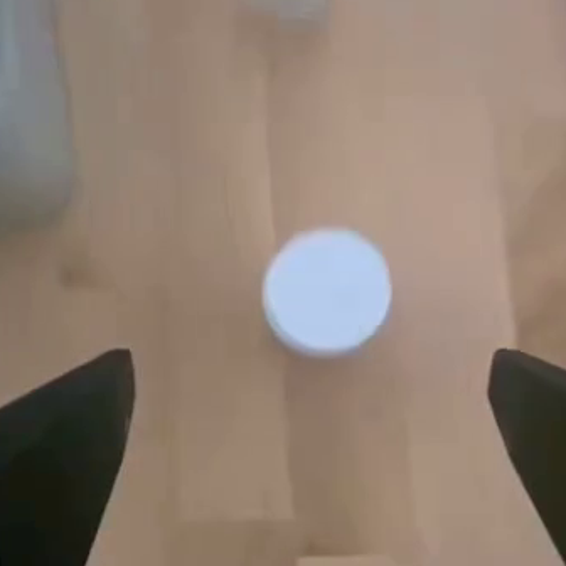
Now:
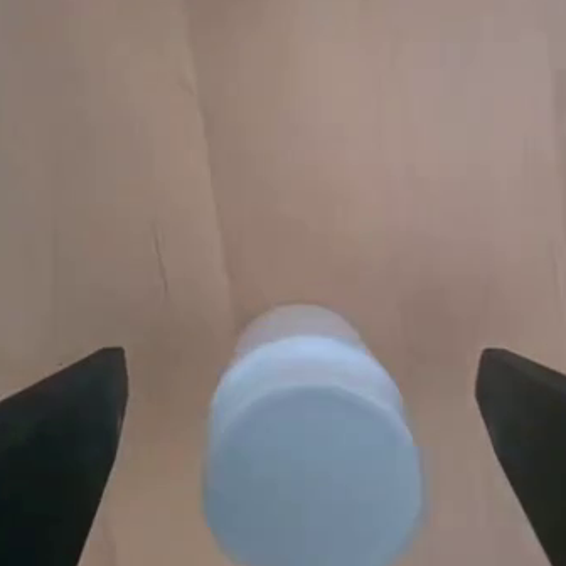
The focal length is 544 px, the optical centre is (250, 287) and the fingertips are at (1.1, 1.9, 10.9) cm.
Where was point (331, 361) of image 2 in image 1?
[349, 248]
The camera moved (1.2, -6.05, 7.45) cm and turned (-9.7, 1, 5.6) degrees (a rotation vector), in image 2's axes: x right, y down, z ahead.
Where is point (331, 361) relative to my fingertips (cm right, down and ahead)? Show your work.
Match in image 1: (349, 248)
Lens distortion: small
Without the rotation = (349, 248) rotated by (9.7, -1, -5.6) degrees = (333, 144)
Parallax in y = 144 - 361 = -217 px
Pixels from centre = 144 - 287 = -143 px
Depth = (focal length * move down - pixels from centre * move ahead) / parallax = (544 * (-6.05) - (-143) * 7.45) / (-217) = (-3291.2 - (-1065.35)) / (-217) = -2225.85 / (-217) = 10.3 cm
Right of the camera = (x - centre x) * depth / focal length = (331 - 250) * 10.3 / 544 = 1.5 cm
Down from the camera = (y - centre y) * depth / focal length = (361 - 287) * 10.3 / 544 = 1.4 cm
From the fingertips = (right, down, depth) - fingertips = (1.5, 1.4, 10.3) - (1.1, 1.9, 10.9) = (0.4, -0.5, -0.6) cm
Between the fingers? yes
